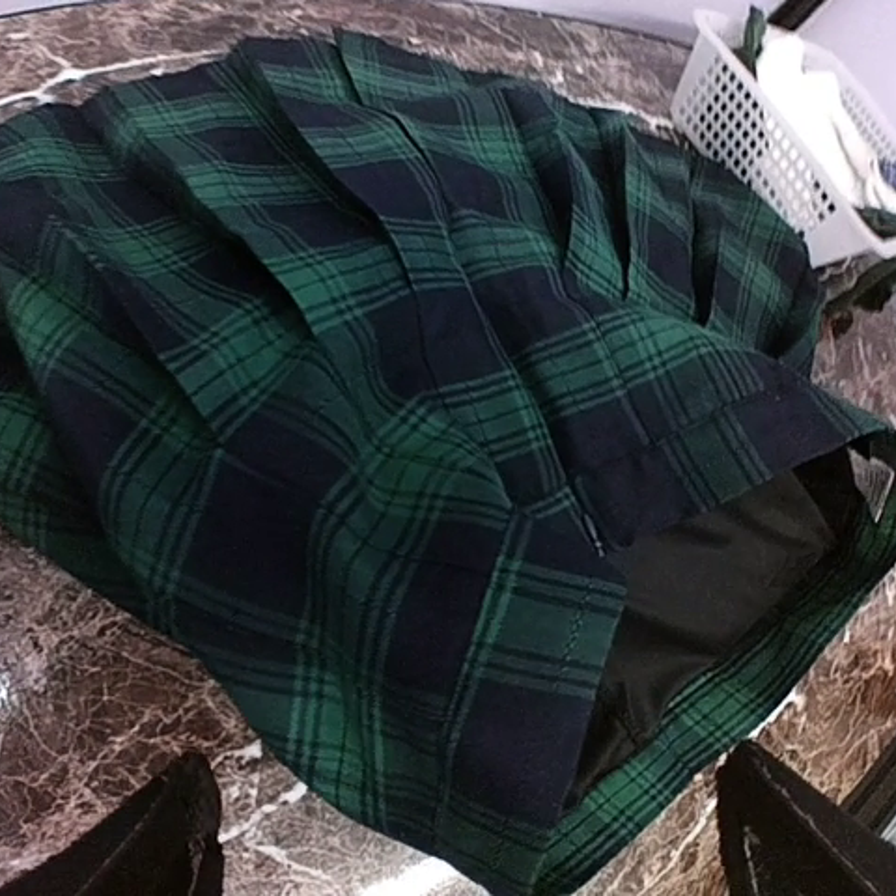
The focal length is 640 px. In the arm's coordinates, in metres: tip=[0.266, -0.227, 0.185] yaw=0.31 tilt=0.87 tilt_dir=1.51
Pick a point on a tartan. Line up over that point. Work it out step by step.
Tartan: at (357, 335)
Spot straight below the gripper: (328, 737)
Error right in the image: about 0.003 m
Error up in the image: about 0.148 m
Image right, in the arm's axes = (cos(yaw), sin(yaw)) = (cos(0.31), sin(0.31)) = (0.952, 0.305)
Image up, in the arm's axes = (-sin(yaw), cos(yaw)) = (-0.305, 0.952)
Move = error right * image right + error up * image up = 0.003 * (0.952, 0.305) + 0.148 * (-0.305, 0.952) = (-0.042, 0.142) m
Goal = tip + move = (0.266, -0.227) + (-0.042, 0.142) = (0.224, -0.085) m
Length of the move = sqrt((-0.042)^2 + 0.142^2) = 0.148 m
Lined up to begin with (within 0.02 m)? 0.148 >= 0.02, so no
